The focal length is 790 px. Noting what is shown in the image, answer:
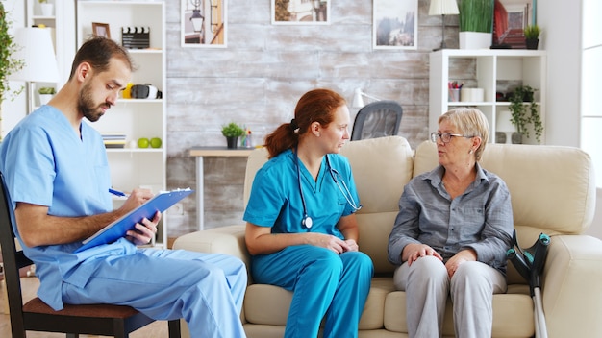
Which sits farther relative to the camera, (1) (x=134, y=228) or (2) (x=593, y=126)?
(2) (x=593, y=126)

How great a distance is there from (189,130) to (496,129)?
233 centimetres

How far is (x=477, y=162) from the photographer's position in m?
3.10

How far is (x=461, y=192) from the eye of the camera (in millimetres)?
3045

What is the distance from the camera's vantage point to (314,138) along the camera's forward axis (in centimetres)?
302

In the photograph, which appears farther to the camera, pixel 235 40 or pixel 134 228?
pixel 235 40

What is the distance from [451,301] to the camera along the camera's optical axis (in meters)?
2.77

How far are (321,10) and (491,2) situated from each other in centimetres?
129

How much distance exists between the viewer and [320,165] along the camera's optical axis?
311cm

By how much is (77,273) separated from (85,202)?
0.72ft

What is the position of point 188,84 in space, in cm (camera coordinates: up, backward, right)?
(64, -604, -87)

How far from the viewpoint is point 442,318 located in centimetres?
270

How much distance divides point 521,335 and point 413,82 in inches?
143

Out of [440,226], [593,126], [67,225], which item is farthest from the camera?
[593,126]

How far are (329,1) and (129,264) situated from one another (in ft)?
13.3

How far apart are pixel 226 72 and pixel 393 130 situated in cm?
150

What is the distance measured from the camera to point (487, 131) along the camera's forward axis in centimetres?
310

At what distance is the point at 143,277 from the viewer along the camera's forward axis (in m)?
2.31

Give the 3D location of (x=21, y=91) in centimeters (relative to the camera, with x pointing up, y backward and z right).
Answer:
(54, -553, -196)

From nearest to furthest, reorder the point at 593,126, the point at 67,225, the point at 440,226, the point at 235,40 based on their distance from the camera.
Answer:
the point at 67,225, the point at 440,226, the point at 593,126, the point at 235,40

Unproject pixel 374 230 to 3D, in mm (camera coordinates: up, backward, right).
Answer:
(-257, -3266, 305)

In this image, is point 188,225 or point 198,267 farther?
point 188,225

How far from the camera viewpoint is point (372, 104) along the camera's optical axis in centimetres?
507
